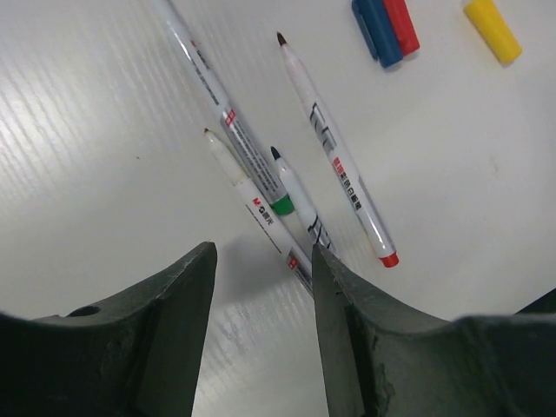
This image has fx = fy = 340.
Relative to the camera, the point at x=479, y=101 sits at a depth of 19.8 cm.
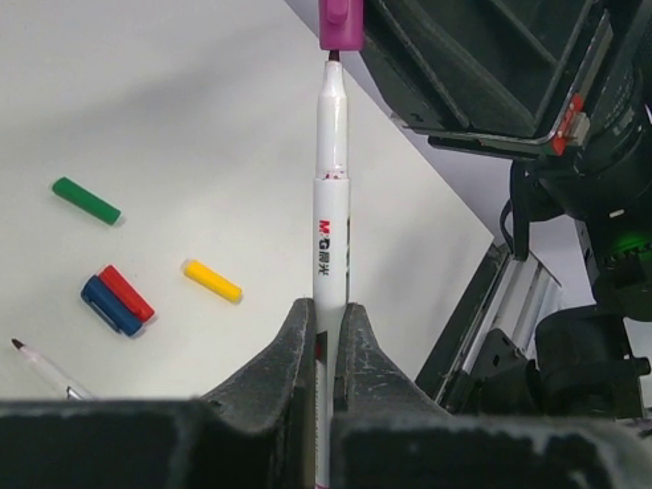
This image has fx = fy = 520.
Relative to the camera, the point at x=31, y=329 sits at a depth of 28.8 cm.
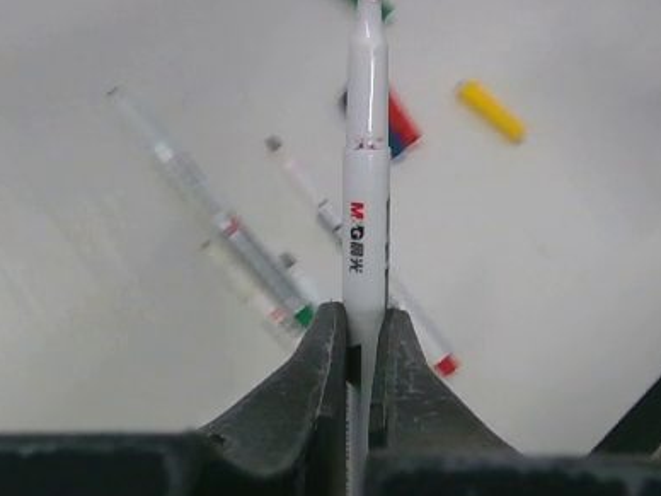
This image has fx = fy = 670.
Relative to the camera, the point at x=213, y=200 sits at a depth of 29.4 cm.
